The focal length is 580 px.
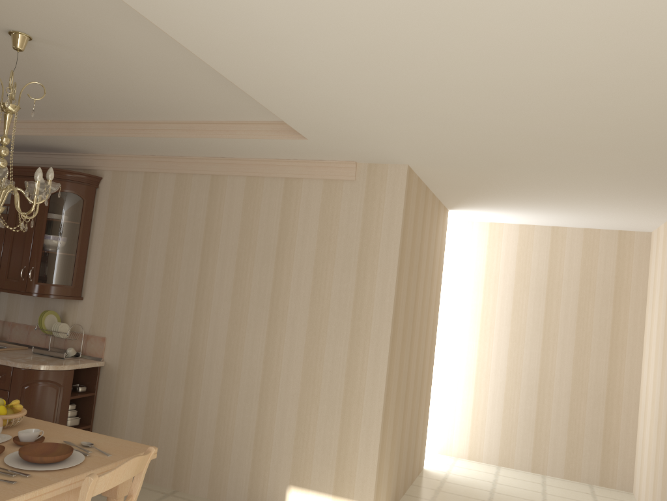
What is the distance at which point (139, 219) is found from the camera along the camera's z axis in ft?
15.2

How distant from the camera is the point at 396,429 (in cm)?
426

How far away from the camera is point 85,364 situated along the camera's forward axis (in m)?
4.39

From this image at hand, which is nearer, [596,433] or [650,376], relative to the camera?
[650,376]

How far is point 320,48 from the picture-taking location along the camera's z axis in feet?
7.20

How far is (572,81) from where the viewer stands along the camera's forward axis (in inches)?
88.2

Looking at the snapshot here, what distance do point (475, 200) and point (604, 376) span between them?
229cm

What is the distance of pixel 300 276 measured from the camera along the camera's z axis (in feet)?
13.5

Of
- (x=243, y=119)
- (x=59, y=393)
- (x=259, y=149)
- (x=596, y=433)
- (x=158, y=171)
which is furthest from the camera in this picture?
(x=596, y=433)

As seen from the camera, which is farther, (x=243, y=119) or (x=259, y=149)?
(x=259, y=149)

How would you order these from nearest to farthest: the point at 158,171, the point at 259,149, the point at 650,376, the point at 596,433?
the point at 259,149, the point at 158,171, the point at 650,376, the point at 596,433

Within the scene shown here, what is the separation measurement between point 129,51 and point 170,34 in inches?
23.8

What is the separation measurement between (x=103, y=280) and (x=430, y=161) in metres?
2.78

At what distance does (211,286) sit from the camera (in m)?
4.35

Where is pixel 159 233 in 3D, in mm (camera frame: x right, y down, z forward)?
(-1368, -131, 4551)

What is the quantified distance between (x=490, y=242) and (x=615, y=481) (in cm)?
259

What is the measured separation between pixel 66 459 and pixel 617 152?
307cm

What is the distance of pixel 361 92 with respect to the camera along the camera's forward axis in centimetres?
263

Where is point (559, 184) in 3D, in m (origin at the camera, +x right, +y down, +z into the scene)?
(1.57, -0.46, 4.03)

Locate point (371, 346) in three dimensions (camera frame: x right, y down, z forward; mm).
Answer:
(256, 642, 3888)

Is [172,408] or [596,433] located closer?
[172,408]

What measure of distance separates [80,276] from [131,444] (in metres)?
2.39

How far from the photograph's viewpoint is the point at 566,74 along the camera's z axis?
2.18 m
